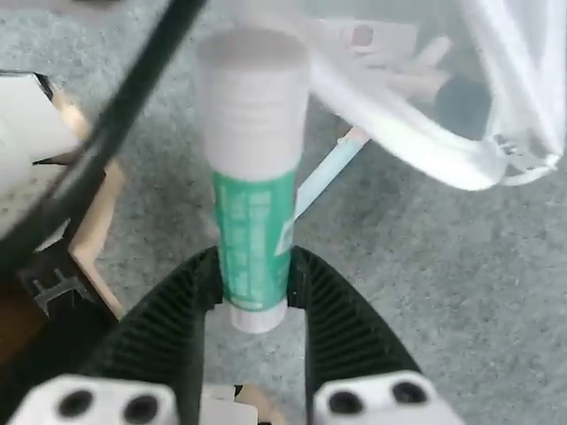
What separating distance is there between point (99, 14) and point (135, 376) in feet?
0.688

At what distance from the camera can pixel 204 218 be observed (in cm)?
25.0

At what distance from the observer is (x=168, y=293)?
0.109 m

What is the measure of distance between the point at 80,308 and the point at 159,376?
205 mm

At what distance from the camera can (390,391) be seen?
0.248ft

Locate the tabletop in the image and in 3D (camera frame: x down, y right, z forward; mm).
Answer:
(460, 293), at (56, 121, 269)

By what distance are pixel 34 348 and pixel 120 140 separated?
0.130 m

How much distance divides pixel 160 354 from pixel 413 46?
0.209 m

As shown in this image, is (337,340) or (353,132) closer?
(337,340)

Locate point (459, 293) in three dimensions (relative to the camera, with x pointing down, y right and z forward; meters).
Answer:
(0.056, 0.120, 0.269)

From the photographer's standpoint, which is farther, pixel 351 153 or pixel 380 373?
pixel 351 153

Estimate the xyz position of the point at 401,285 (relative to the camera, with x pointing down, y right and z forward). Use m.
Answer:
(0.051, 0.081, 0.267)

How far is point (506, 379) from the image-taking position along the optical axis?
0.941 ft

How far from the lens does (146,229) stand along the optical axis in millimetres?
252

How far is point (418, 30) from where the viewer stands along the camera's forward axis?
22.3 cm

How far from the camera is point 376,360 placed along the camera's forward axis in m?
0.087

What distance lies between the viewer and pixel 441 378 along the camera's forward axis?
286 millimetres

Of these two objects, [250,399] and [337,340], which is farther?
[250,399]
